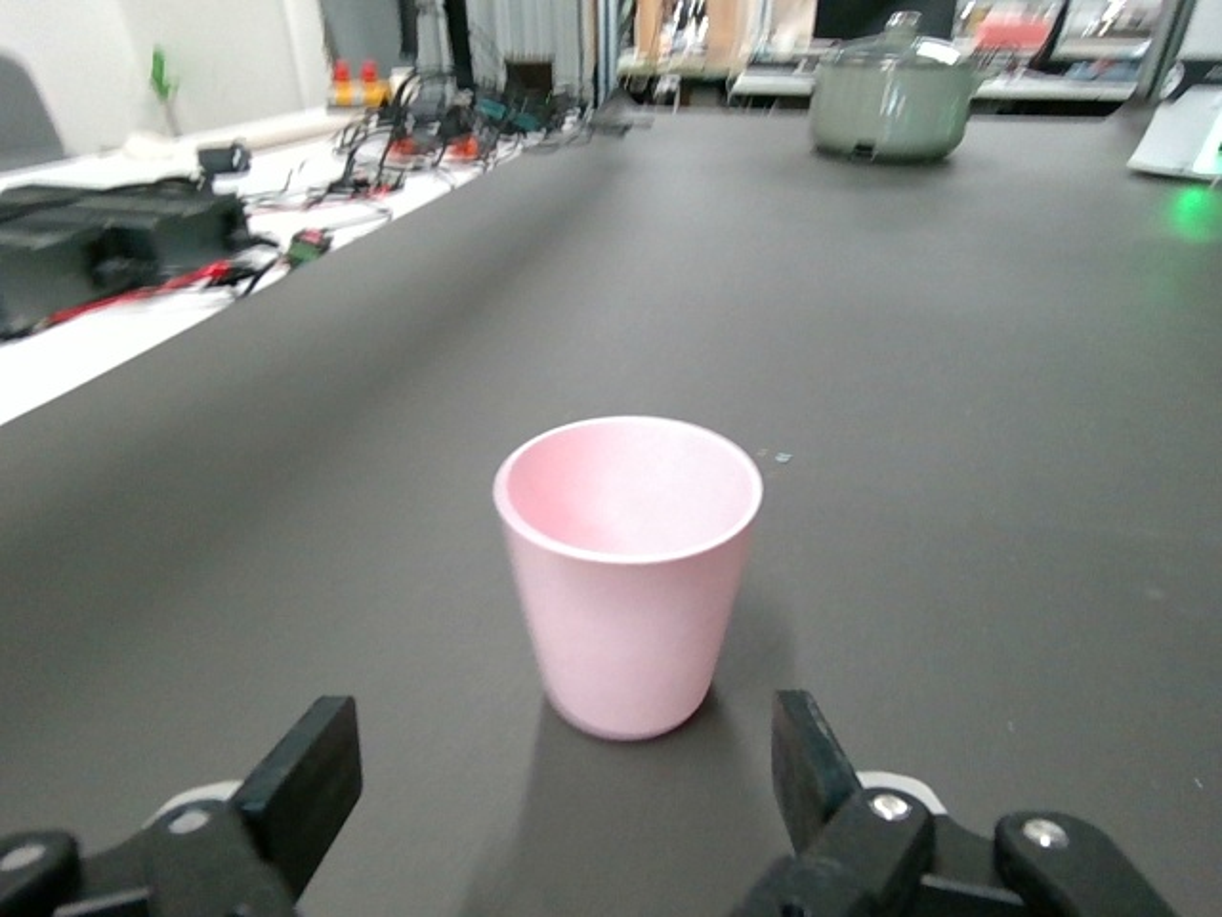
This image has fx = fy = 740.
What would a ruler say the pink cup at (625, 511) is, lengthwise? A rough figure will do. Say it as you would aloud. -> ninety-nine millimetres
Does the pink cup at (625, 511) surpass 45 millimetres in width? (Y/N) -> Y
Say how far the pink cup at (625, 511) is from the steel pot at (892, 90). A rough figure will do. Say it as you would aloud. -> one thousand seventy-eight millimetres
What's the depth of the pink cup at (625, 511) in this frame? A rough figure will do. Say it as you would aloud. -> two hundred fifty-two millimetres
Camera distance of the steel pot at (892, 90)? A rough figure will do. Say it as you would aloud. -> one thousand seventy-six millimetres
